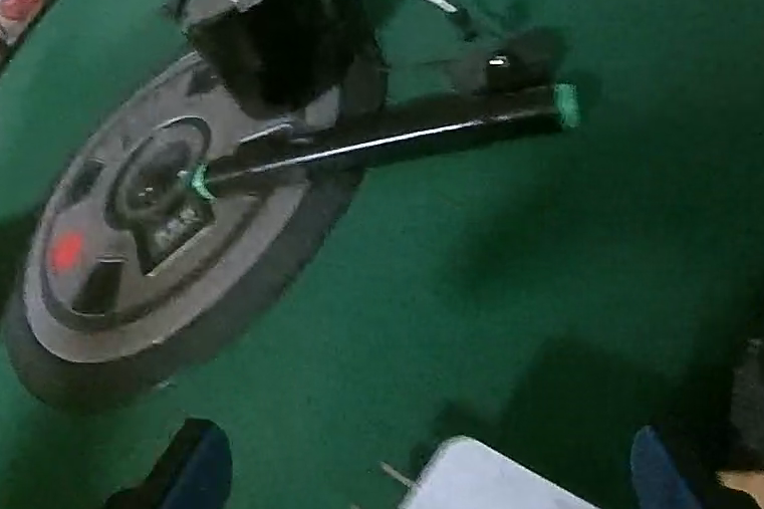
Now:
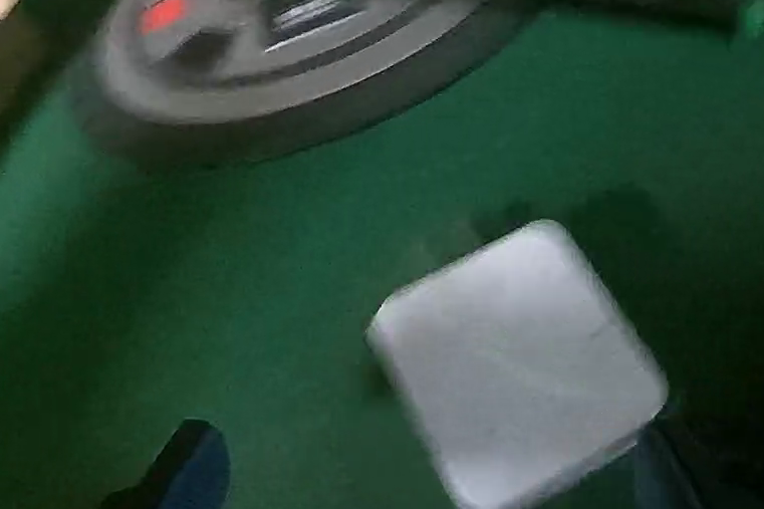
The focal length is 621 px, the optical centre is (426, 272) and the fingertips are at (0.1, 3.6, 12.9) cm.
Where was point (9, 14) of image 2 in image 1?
out of view
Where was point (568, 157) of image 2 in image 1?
[430, 315]
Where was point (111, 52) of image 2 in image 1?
[32, 303]
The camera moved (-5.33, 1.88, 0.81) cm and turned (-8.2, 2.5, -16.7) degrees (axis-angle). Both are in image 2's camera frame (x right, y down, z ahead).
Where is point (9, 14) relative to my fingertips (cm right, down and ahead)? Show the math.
In image 1: out of view, so can't triangulate
Estimated depth ≈ 22.4 cm
Right of the camera ≈ -19.6 cm
Down from the camera ≈ -12.1 cm
Offset = (right, down, depth) − fingertips = (-19.6, -12.1, 22.4) − (0.1, 3.6, 12.9) = (-19.7, -15.7, 9.5) cm
Between the fingers? no
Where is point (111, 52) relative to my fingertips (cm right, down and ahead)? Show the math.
In image 1: (32, 303)
Lens distortion: too large to triangulate
Estimated depth ≈ 23.9 cm
Right of the camera ≈ -14.0 cm
Down from the camera ≈ -9.8 cm
Offset = (right, down, depth) − fingertips = (-14.0, -9.8, 23.9) − (0.1, 3.6, 12.9) = (-14.1, -13.4, 11.0) cm
Between the fingers? no
